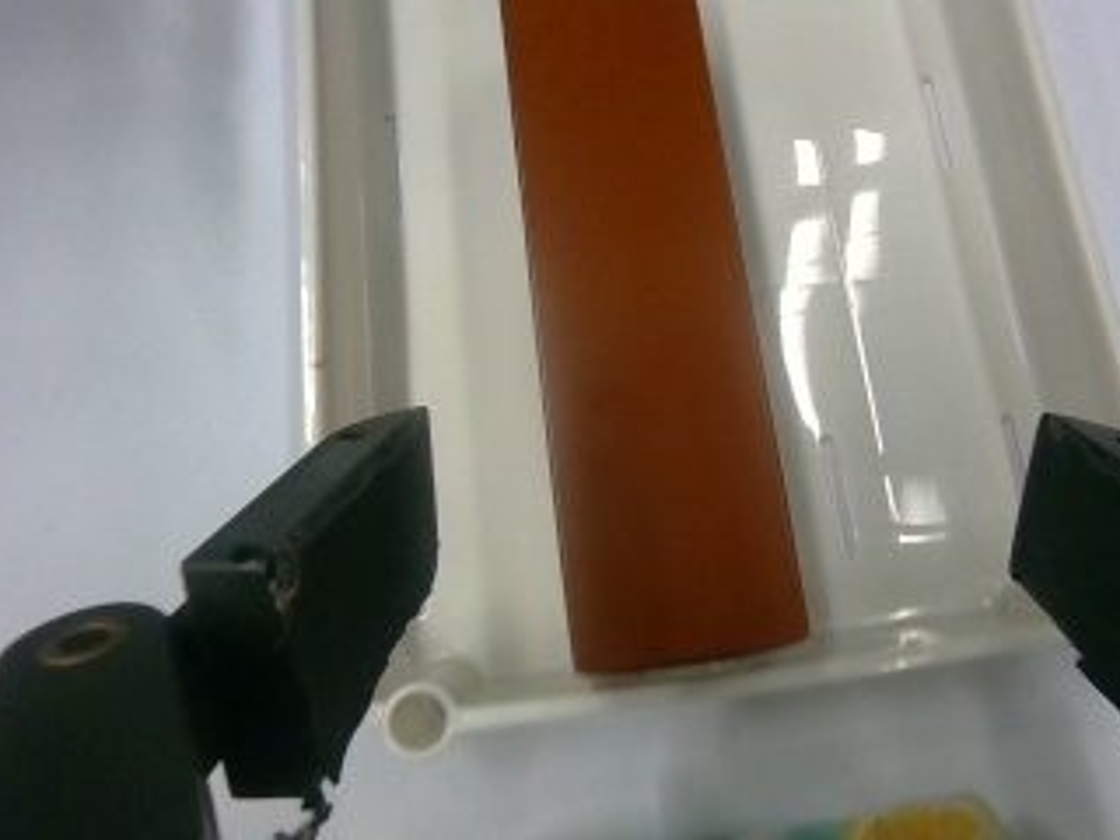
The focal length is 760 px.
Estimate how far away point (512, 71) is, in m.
0.180
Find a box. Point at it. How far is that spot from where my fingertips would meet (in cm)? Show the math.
Where the fingertips would meet: pixel (710, 463), depth ≈ 11.2 cm
Box: pixel (645, 330), depth ≈ 16.7 cm
Ahead = object depth - fingertip depth = 16.7 - 11.2 = 5.5 cm
Right of the fingertips ≈ -1.0 cm
Down from the fingertips ≈ -2.6 cm
Straight-line distance = √(ahead² + right² + down²) = √(5.5² + (-1.0)² + (-2.6)²) = 6.2 cm
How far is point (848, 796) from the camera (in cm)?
20.2
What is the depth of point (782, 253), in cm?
23.3
